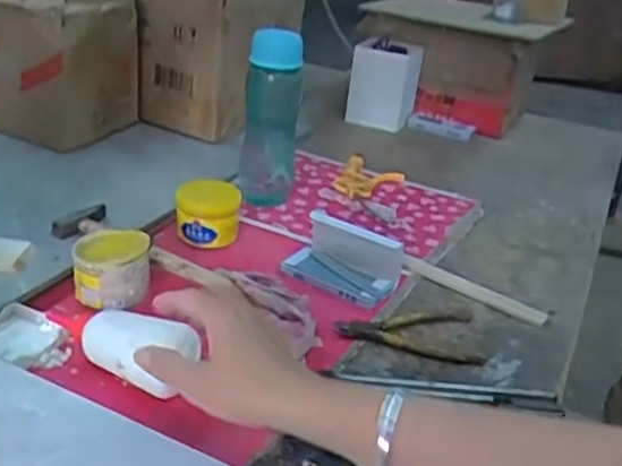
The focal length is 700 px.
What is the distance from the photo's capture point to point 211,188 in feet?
2.844

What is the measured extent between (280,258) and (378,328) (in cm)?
17.8

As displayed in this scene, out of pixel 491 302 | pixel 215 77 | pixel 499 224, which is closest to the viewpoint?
pixel 491 302

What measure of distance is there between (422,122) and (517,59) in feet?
0.711

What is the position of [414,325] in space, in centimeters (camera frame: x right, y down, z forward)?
(11.0, 9.9, 75.1)

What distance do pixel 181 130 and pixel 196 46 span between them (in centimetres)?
14.9

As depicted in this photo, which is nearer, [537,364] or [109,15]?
[537,364]

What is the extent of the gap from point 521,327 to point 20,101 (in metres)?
0.804

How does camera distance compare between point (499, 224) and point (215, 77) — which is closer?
point (499, 224)

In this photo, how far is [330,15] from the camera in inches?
73.78

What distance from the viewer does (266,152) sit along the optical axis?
41.17 inches

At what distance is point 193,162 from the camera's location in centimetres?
102.4

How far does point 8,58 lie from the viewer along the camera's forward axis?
1.045 m

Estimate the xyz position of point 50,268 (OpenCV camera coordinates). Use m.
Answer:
(-0.294, 0.040, 0.793)

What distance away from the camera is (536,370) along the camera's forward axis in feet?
2.316

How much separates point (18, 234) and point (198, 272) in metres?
0.235

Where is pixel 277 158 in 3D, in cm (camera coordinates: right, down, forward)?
(-5.1, -11.1, 105.7)

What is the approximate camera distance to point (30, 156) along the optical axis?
1058 mm

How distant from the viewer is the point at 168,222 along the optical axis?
0.899m

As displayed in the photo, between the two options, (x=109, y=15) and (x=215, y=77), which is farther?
(x=215, y=77)

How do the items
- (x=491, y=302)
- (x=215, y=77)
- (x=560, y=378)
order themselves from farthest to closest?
(x=215, y=77) > (x=491, y=302) > (x=560, y=378)

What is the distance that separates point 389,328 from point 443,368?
0.266 ft

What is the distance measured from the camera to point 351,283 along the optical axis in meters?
0.797
